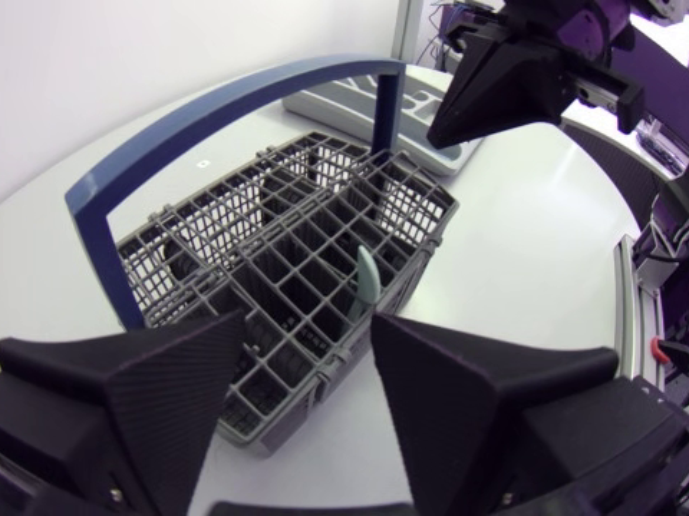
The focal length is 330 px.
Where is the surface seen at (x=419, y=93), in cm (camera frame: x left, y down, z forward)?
(-15.8, -32.5, 58.2)

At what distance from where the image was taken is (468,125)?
160 mm

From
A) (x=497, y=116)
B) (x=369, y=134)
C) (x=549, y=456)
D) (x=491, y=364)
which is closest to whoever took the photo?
(x=549, y=456)

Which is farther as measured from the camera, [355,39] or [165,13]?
[355,39]

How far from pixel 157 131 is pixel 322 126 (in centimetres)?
47.3

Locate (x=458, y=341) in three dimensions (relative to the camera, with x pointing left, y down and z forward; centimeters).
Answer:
(-2.6, 1.9, 7.0)

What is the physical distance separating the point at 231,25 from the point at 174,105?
24.6 centimetres

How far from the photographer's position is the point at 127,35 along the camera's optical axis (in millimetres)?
392

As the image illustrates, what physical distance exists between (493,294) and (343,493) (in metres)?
0.250

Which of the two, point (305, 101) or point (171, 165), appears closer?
point (171, 165)

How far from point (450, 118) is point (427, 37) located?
4.806 ft

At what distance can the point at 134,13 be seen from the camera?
37.5 centimetres

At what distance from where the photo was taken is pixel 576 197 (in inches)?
19.58

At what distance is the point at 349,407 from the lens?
0.799 ft

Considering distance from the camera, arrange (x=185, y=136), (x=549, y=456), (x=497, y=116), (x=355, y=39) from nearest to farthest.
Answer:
(x=549, y=456)
(x=185, y=136)
(x=497, y=116)
(x=355, y=39)

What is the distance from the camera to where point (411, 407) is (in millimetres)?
78

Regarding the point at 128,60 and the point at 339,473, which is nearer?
the point at 339,473

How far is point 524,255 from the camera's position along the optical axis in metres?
0.378

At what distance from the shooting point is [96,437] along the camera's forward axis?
0.032 m

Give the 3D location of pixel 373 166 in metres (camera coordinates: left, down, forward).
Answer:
(-0.022, -0.067, 0.232)

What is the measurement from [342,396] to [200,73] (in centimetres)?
70.5

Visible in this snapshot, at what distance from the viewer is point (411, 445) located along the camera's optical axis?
0.252 ft
